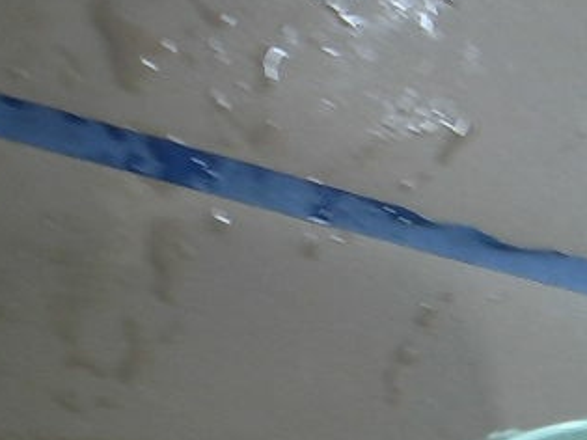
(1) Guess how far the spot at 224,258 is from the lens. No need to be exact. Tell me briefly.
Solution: It's 8 inches away.
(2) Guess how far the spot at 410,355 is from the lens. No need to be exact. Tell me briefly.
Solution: It's 9 inches away.
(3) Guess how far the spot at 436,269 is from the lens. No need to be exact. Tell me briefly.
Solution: It's 9 inches away.
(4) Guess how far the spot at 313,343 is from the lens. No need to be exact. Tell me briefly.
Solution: It's 9 inches away.
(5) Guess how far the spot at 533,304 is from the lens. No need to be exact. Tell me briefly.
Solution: It's 10 inches away.
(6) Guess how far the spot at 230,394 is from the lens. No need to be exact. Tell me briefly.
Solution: It's 8 inches away.
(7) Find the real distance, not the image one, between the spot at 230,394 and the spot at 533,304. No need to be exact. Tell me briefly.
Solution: Around 4 inches, point to point.
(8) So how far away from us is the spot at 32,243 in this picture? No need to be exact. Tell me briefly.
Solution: I'd estimate 8 inches.
